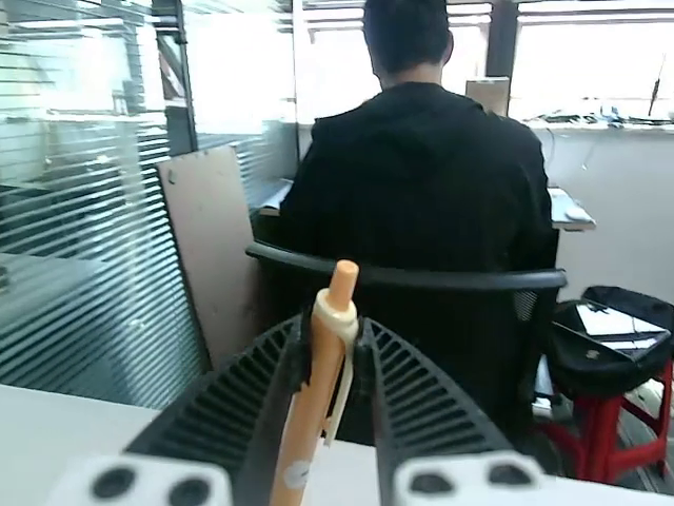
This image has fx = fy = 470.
**Order the point at <405, 178> and the point at <573, 81> by distance to the camera: which is closest?
[A] the point at <573, 81>
[B] the point at <405, 178>**
[B]

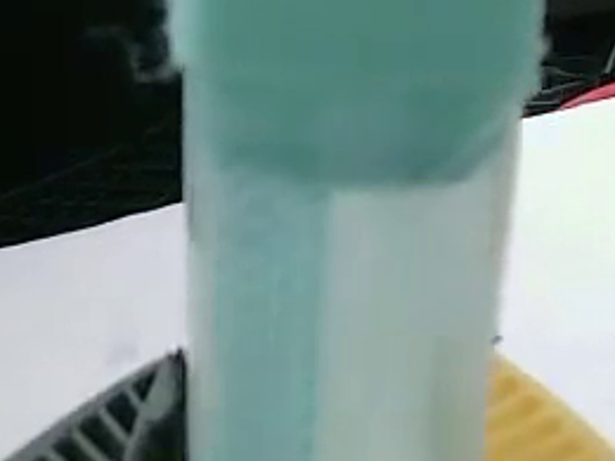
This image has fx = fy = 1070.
**Order the point at <225, 440> and the point at <162, 261> by distance to the camera: which is closest?
[A] the point at <225, 440>
[B] the point at <162, 261>**
[A]

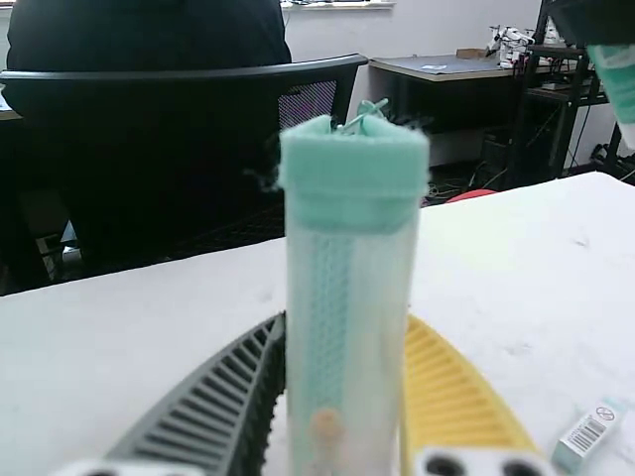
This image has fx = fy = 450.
**Order the point at <282, 415> and the point at <15, 100> by distance to the camera: which is closest?
[A] the point at <15, 100>
[B] the point at <282, 415>**
[B]

